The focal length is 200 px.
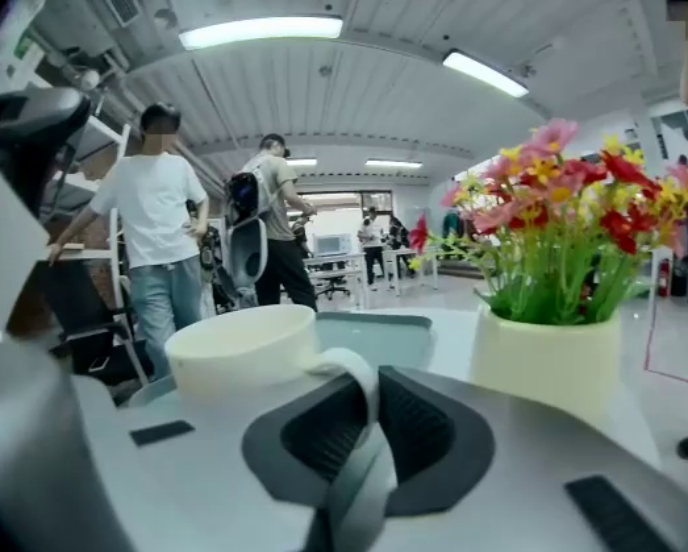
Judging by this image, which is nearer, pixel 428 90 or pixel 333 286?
pixel 428 90

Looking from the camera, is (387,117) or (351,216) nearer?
(387,117)

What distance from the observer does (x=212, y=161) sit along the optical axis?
3.160 m

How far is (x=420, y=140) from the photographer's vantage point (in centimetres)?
325.1

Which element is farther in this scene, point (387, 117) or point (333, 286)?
point (333, 286)

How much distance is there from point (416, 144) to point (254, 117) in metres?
2.976

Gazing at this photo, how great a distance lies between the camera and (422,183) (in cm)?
516.3

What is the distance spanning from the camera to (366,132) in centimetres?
300.6

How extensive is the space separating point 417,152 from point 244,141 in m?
3.268

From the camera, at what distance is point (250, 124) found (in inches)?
96.80

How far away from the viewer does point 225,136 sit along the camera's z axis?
2627 millimetres

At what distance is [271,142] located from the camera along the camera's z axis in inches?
55.32

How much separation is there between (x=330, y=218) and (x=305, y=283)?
372.1cm

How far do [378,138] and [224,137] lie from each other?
2699mm

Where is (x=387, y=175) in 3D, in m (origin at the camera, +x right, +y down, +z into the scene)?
(1.133, -2.709, 4.909)

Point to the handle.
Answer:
[368, 382]

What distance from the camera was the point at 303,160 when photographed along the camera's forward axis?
3.336m

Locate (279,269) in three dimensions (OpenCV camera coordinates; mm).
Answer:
(-475, -46, 1448)
